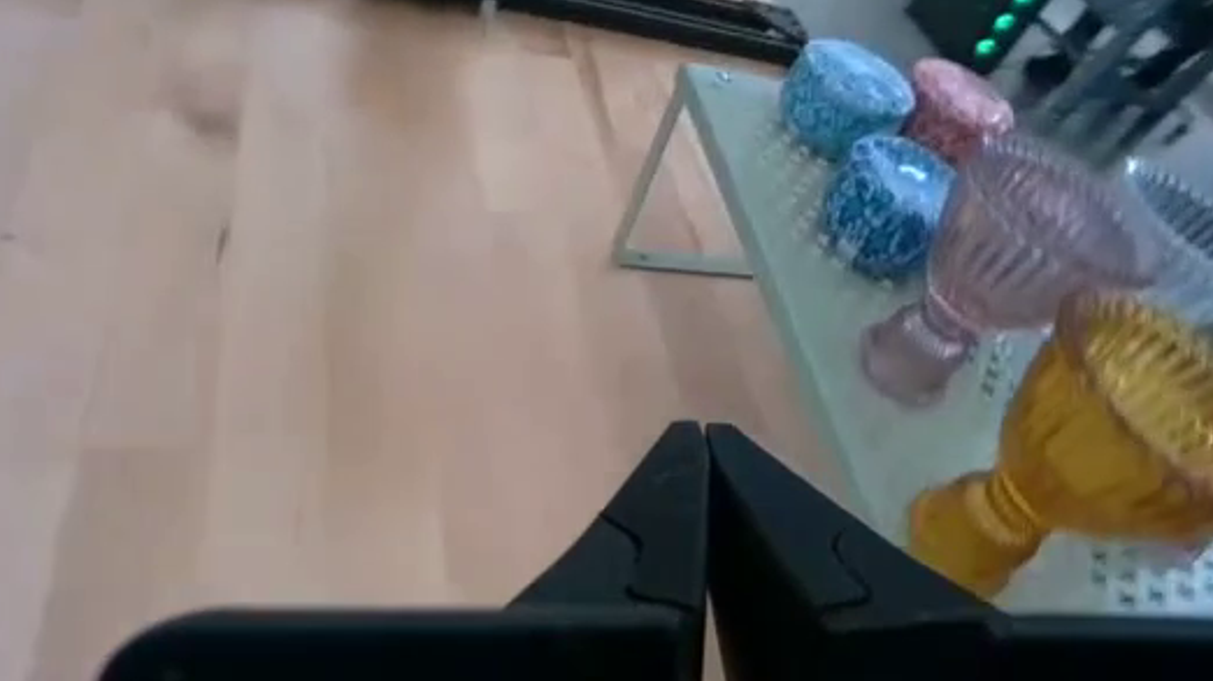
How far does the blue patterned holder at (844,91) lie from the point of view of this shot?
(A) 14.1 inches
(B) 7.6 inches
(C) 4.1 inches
A
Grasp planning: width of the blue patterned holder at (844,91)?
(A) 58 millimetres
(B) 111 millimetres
A
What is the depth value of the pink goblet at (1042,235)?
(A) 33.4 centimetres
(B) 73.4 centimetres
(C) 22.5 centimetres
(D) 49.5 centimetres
C
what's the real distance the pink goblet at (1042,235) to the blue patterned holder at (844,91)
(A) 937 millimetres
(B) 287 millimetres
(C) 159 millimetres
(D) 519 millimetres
C
